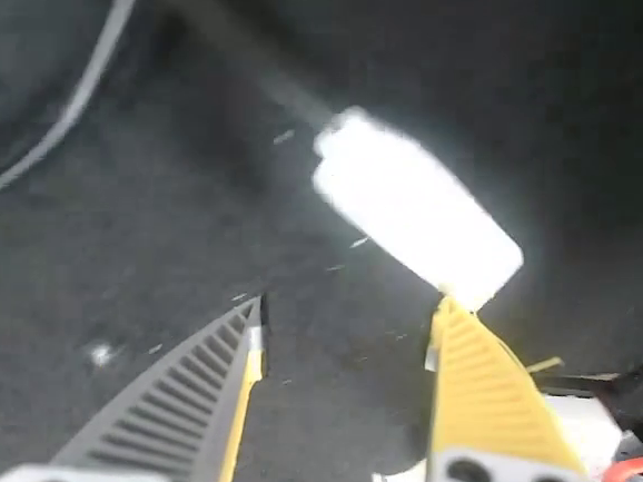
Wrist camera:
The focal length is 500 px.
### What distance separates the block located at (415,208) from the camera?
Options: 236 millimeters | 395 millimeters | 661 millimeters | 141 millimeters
141 millimeters

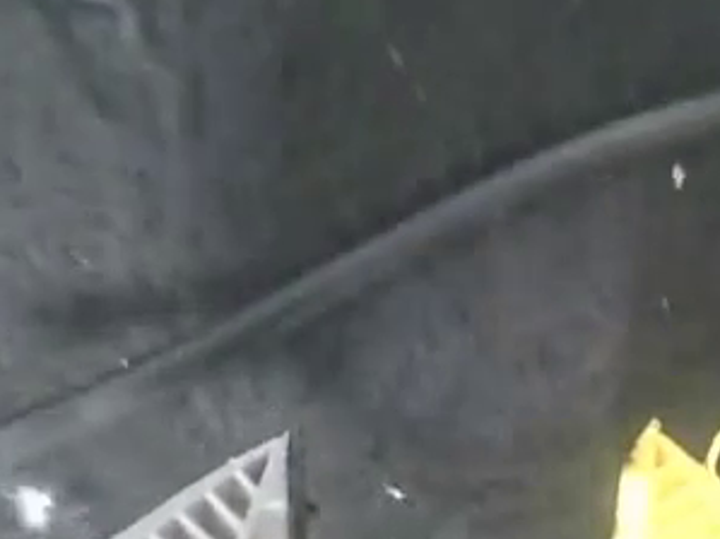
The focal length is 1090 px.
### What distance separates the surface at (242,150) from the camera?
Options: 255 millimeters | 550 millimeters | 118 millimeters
118 millimeters

